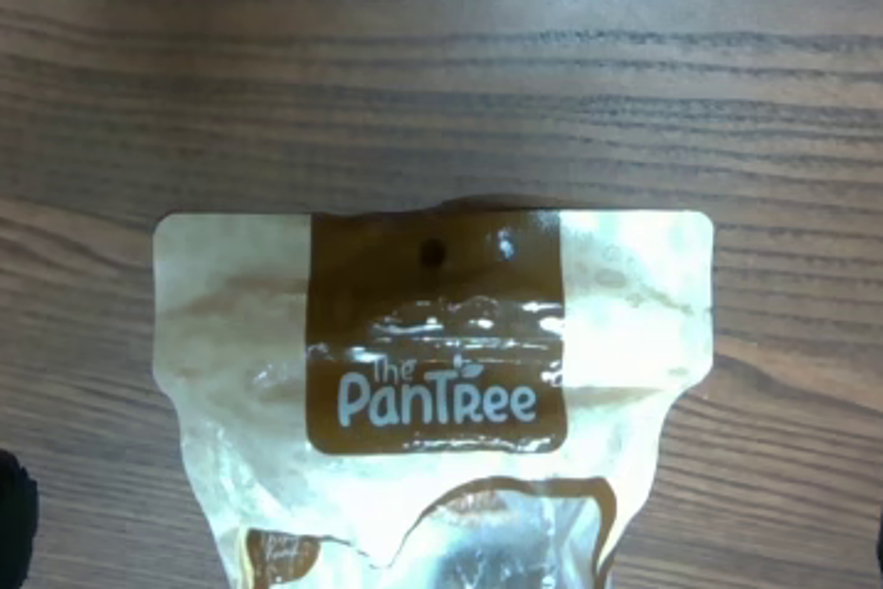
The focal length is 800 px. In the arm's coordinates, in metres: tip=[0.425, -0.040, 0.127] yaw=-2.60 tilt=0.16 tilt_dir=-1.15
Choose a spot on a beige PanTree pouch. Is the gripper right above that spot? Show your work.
Beige PanTree pouch: at (427, 363)
Going straight down, the gripper lands at: (430, 196)
Error right in the image ~ 0.000 m
Error up in the image ~ -0.039 m
Image right, in the arm's axes = (cos(yaw), sin(yaw)) = (cos(-2.60), sin(-2.60)) = (-0.857, -0.516)
Image up, in the arm's axes = (-sin(yaw), cos(yaw)) = (0.516, -0.857)
Move = error right * image right + error up * image up = 0.000 * (-0.857, -0.516) + (-0.039) * (0.516, -0.857) = (-0.020, 0.033) m
New position = tip + move = (0.425, -0.040) + (-0.020, 0.033) = (0.405, -0.007) m
Length of the move = sqrt((-0.020)**2 + 0.033**2) = 0.039 m
Lined up (within 0.02 m)? 0.039 >= 0.02, so no
